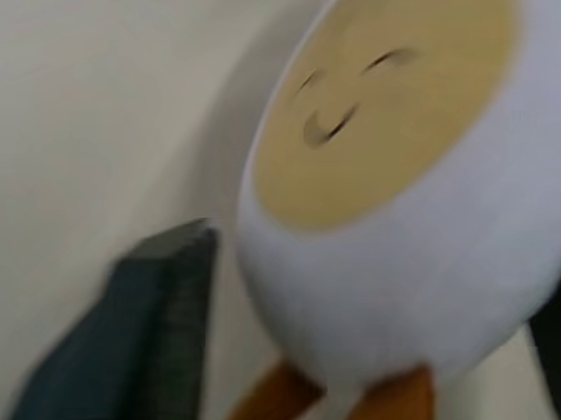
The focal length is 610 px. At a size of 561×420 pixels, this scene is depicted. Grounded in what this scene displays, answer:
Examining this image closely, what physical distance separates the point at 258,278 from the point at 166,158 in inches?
1.79

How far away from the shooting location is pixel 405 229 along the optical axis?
7.7 cm

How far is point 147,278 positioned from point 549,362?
0.06 meters

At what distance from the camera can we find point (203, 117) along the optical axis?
14.0 cm

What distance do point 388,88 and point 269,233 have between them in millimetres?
30

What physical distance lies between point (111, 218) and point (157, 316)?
0.06 metres

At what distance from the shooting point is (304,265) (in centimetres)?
8.7

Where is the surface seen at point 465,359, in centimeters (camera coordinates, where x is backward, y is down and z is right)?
(-7.6, 1.9, 2.3)

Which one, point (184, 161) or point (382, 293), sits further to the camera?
point (184, 161)

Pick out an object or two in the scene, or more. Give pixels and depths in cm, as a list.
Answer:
- white plush charm [457, 158]: 7.7 cm

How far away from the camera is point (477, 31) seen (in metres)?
0.09

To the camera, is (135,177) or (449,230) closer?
(449,230)

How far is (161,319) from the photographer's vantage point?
0.249 feet

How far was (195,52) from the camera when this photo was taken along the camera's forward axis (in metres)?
0.15

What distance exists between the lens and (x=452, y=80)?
0.283ft

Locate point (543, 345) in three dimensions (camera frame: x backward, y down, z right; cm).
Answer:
(-9.3, 2.1, 4.1)

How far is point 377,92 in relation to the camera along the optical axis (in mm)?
98

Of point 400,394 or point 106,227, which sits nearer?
point 400,394
